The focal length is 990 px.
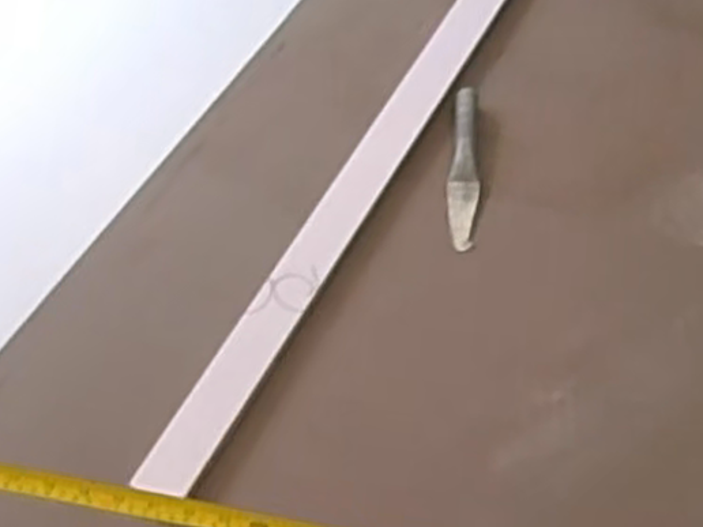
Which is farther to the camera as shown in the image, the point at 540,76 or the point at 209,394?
the point at 540,76

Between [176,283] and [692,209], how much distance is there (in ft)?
1.902

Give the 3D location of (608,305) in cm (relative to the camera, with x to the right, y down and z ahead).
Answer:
(26.9, 4.4, 104.9)

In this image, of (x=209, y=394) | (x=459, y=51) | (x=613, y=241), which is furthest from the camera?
(x=459, y=51)

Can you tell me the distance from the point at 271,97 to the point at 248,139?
6.2cm

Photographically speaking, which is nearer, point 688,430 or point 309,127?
point 688,430

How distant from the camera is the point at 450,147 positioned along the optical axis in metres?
1.128

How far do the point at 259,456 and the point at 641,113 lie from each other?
0.684m

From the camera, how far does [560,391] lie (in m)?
0.992

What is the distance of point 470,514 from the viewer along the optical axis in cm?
94.6

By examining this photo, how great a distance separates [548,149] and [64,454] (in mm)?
630

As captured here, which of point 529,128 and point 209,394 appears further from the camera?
point 529,128

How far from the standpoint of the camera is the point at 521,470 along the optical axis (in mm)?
959

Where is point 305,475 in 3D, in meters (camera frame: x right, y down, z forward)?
(-0.043, 0.201, 0.947)

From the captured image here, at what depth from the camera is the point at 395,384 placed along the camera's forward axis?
0.991 m

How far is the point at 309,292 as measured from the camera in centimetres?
103.0

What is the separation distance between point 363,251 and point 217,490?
0.298 m

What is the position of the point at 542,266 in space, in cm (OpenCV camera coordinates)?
(20.5, 0.3, 107.0)

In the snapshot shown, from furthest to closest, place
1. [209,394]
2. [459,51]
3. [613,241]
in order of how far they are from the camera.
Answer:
[459,51]
[613,241]
[209,394]

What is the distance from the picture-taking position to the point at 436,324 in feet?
3.358

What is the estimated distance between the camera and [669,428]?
97.6 centimetres

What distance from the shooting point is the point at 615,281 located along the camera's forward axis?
3.498 ft

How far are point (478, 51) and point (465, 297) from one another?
0.361 metres
